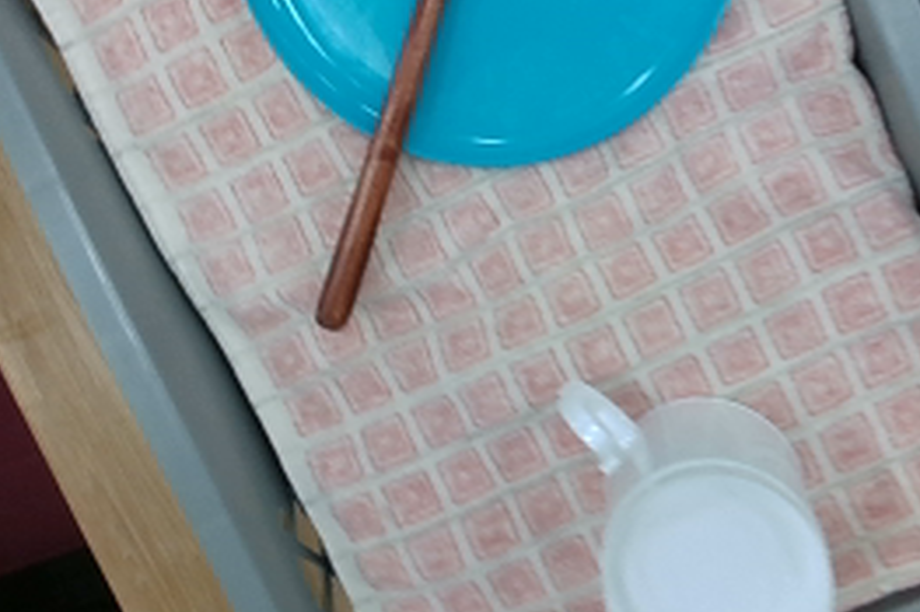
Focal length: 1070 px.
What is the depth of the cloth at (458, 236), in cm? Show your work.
Actual size ~ 24.7 cm
Edge pixels: (222, 341), (849, 64)
Size in pixels = sqrt((849 - 222)**2 + (341 - 64)**2) = 685 px
Distance = focal length * actual size / size in pixels = 1070 * 24.7 / 685 = 38.6 cm
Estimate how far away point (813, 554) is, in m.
0.302
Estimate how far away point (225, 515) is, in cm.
38.2
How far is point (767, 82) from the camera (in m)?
0.367
